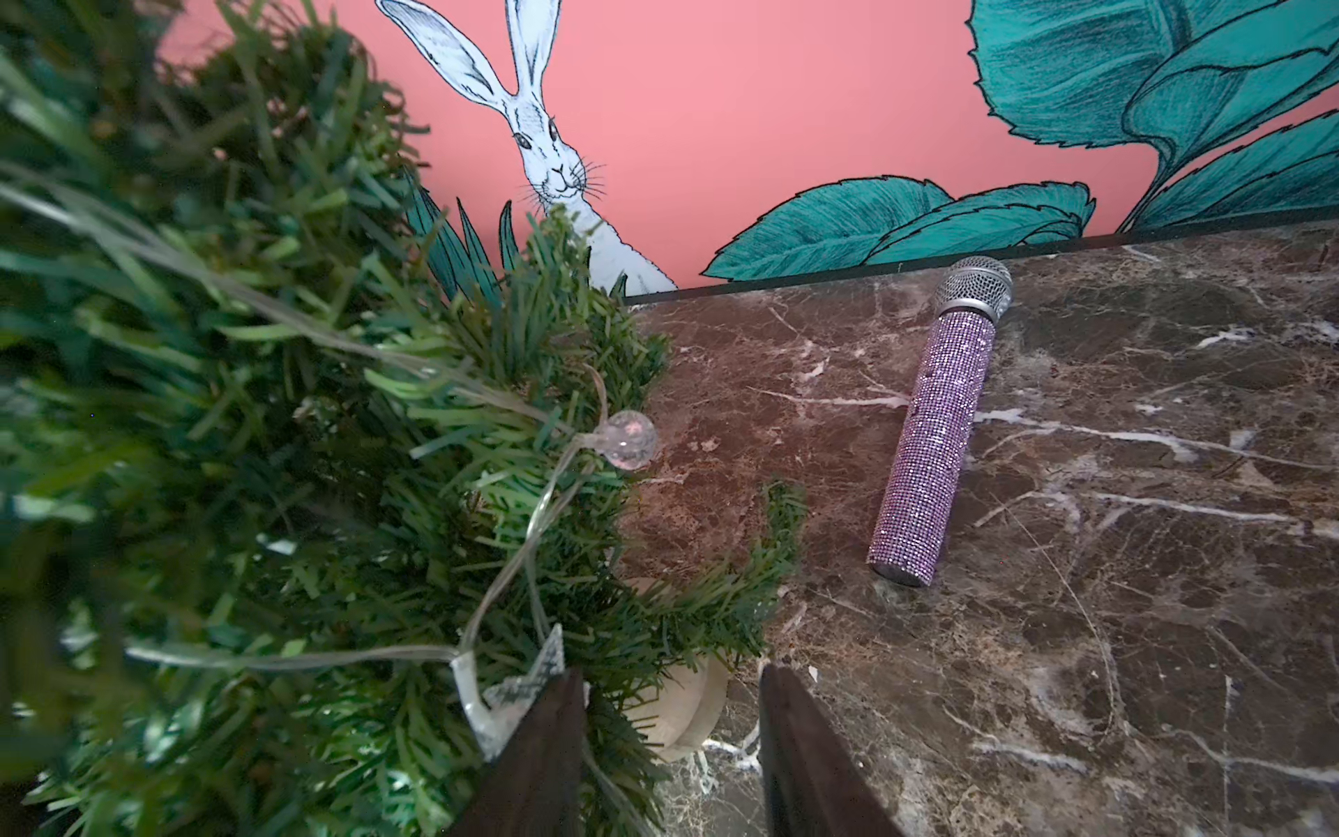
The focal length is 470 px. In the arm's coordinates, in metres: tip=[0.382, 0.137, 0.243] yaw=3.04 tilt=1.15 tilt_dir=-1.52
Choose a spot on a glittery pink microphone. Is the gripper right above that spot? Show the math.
Glittery pink microphone: at (973, 294)
Spot straight below the gripper: (791, 779)
Gap right in the picture ≈ 0.175 m
Gap up in the picture ≈ 0.260 m
Picture right, in the arm's axes = (cos(yaw), sin(yaw)) = (cos(3.04), sin(3.04)) = (-0.995, 0.101)
Picture up, in the arm's axes = (-sin(yaw), cos(yaw)) = (-0.101, -0.995)
Move = gap right × picture right + gap up × picture up = 0.175 × (-0.995, 0.101) + 0.260 × (-0.101, -0.995) = (-0.200, -0.241) m
Goal = tip + move = (0.382, 0.137) + (-0.200, -0.241) = (0.182, -0.104) m
Length of the move = √((-0.200)² + (-0.241)²) = 0.313 m
Lined up (within 0.02 m)? 0.313 ≥ 0.02, so no
